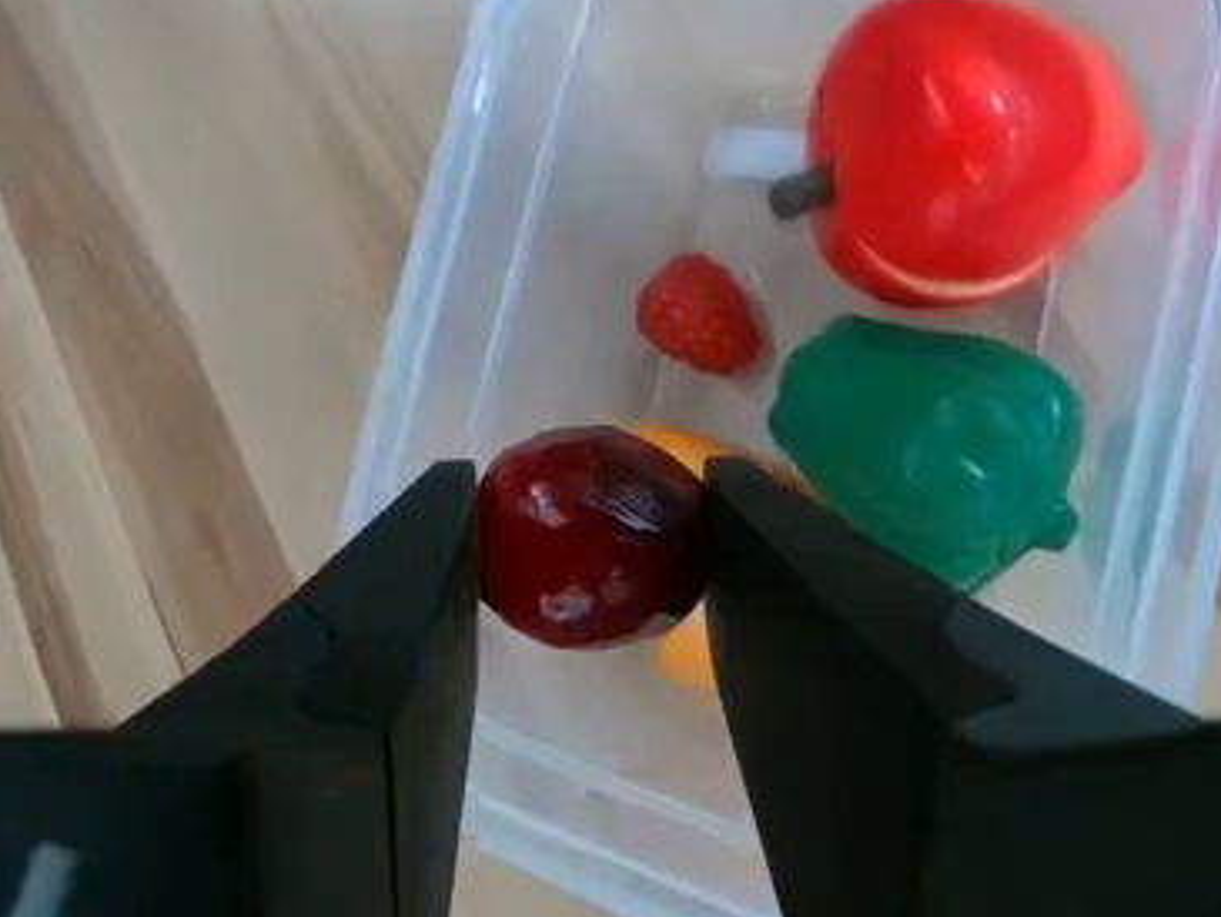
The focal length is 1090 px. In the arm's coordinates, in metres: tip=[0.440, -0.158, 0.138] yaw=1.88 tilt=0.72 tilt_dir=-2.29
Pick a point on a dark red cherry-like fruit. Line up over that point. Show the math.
Dark red cherry-like fruit: at (587, 540)
Spot straight below the gripper: (605, 505)
Gap right in the picture ≈ 0.002 m
Gap up in the picture ≈ -0.004 m
Picture right, in the arm's axes = (cos(yaw), sin(yaw)) = (cos(1.88), sin(1.88)) = (-0.304, 0.953)
Picture up, in the arm's axes = (-sin(yaw), cos(yaw)) = (-0.953, -0.304)
Move = gap right × picture right + gap up × picture up = 0.002 × (-0.304, 0.953) + (-0.004) × (-0.953, -0.304) = (0.003, 0.003) m
New position = tip + move = (0.440, -0.158) + (0.003, 0.003) = (0.443, -0.155) m
Distance to move = √(0.003² + 0.003²) = 0.004 m
Lined up to begin with (within 0.02 m)? 0.004 < 0.02, so yes
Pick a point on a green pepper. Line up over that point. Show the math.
Green pepper: at (921, 443)
Spot straight below the gripper: (605, 505)
Gap right in the picture ≈ 0.024 m
Gap up in the picture ≈ 0.016 m
Picture right, in the arm's axes = (cos(yaw), sin(yaw)) = (cos(1.88), sin(1.88)) = (-0.304, 0.953)
Picture up, in the arm's axes = (-sin(yaw), cos(yaw)) = (-0.953, -0.304)
Move = gap right × picture right + gap up × picture up = 0.024 × (-0.304, 0.953) + 0.016 × (-0.953, -0.304) = (-0.023, 0.018) m
New position = tip + move = (0.440, -0.158) + (-0.023, 0.018) = (0.417, -0.140) m
Distance to move = √((-0.023)² + 0.018²) = 0.029 m
Lined up to begin with (within 0.02 m)? 0.029 ≥ 0.02, so no
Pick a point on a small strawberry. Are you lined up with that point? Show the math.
Small strawberry: at (697, 316)
Spot straight below the gripper: (605, 505)
Gap right in the picture ≈ -0.019 m, ignoring height (the point only appears right of the landing spot because of the viewpoint)
Gap up in the picture ≈ 0.048 m
Picture right, in the arm's axes = (cos(yaw), sin(yaw)) = (cos(1.88), sin(1.88)) = (-0.304, 0.953)
Picture up, in the arm's axes = (-sin(yaw), cos(yaw)) = (-0.953, -0.304)
Move = gap right × picture right + gap up × picture up = -0.019 × (-0.304, 0.953) + 0.048 × (-0.953, -0.304) = (-0.040, -0.033) m
New position = tip + move = (0.440, -0.158) + (-0.040, -0.033) = (0.400, -0.191) m
Distance to move = √((-0.040)² + (-0.033)²) = 0.052 m
Lined up (within 0.02 m)? 0.052 ≥ 0.02, so no
